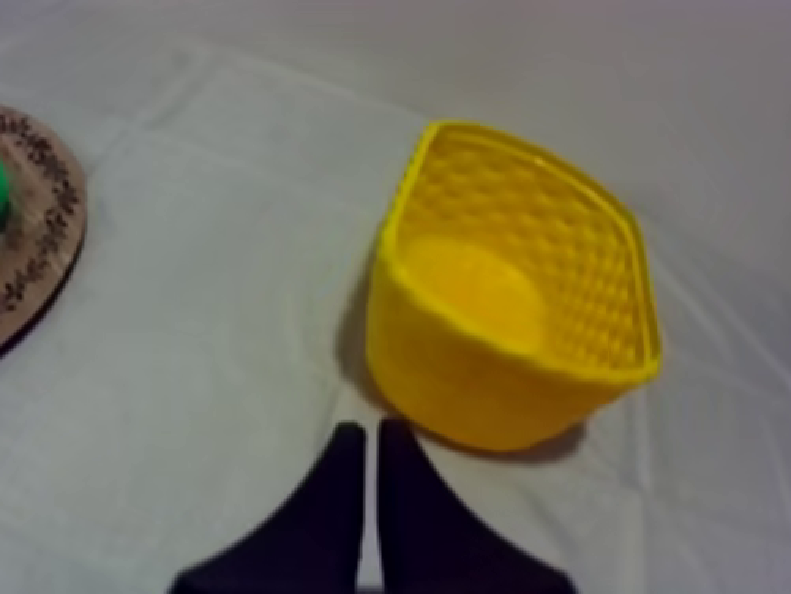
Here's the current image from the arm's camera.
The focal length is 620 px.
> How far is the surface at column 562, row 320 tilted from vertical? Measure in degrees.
22°
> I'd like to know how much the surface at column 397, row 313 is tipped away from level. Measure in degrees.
81°
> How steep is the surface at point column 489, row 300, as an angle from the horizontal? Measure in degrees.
2°
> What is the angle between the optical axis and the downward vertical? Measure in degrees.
47°
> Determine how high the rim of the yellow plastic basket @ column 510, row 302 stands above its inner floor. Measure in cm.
10.5 centimeters
